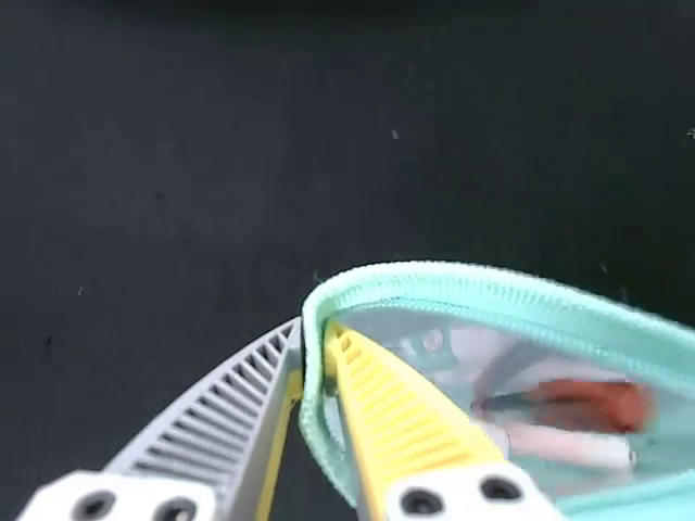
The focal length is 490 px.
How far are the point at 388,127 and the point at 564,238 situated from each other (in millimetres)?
125

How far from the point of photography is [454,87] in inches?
12.43

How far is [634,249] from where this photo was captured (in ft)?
0.956

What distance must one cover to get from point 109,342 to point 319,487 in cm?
14.5

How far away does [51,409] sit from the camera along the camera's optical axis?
281 millimetres

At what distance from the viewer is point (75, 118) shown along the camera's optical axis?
0.319 metres

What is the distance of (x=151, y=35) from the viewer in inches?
12.98

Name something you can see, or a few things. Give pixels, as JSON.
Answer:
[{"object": "white stick", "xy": [565, 445]}]

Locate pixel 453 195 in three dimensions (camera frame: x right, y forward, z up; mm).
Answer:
(71, 301, 35)

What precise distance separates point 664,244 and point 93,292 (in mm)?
338

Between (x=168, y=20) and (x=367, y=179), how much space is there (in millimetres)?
174

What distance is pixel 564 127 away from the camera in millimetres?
308

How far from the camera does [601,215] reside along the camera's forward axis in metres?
0.296

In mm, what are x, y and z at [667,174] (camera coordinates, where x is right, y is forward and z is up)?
(201, 301, 49)

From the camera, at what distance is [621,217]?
0.970ft
